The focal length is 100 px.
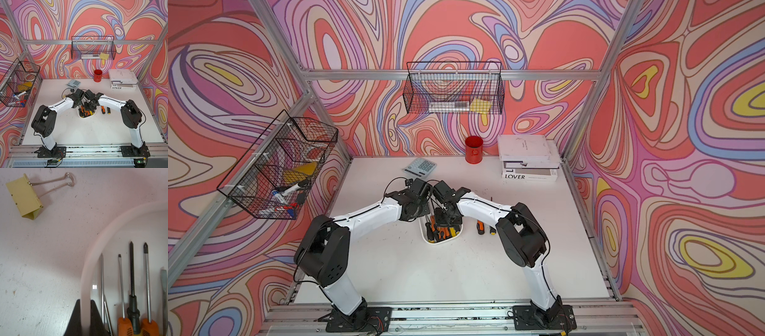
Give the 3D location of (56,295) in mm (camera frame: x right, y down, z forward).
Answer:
(-43, 64, 161)

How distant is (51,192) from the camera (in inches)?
6.51

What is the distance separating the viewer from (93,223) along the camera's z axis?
16.8 centimetres

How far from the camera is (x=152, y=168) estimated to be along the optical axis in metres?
0.178

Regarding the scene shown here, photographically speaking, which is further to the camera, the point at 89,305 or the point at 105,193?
the point at 105,193

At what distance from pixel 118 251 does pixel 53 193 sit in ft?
0.451

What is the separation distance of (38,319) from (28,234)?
0.125 metres

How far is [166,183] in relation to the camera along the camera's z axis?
17.8cm

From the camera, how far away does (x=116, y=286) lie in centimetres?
15.0

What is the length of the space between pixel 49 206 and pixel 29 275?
10.9cm

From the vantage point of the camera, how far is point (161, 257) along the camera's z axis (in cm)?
14.7

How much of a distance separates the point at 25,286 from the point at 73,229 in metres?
0.113

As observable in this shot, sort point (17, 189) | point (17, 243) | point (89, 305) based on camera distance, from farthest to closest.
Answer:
point (17, 243) > point (17, 189) > point (89, 305)

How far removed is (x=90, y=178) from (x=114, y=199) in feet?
0.172

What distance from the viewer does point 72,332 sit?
6.3cm

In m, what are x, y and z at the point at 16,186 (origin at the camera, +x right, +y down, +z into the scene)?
(-0.096, -0.087, 0.140)

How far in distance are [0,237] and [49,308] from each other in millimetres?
130

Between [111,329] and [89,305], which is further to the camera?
[111,329]

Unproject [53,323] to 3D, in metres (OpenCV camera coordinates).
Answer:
(-0.047, 0.103, 0.159)

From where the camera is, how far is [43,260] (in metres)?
0.162

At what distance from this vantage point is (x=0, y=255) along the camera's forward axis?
0.521 ft

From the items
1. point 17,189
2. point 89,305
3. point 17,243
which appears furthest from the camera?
point 17,243
